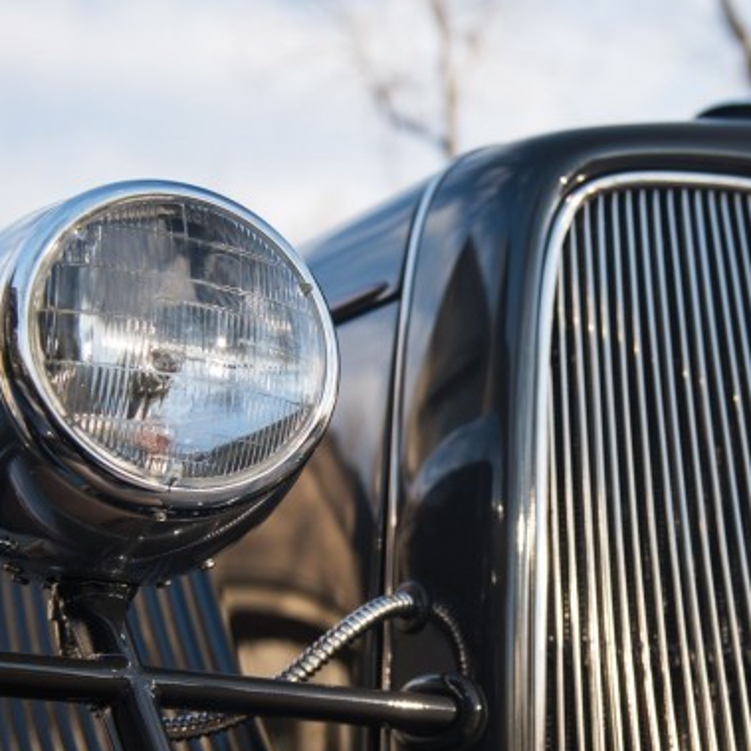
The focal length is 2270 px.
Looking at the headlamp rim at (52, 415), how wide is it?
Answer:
0.6 feet.
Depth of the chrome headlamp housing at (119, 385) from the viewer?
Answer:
4.2 feet.
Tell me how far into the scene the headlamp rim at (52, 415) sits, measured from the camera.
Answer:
4.1 feet.
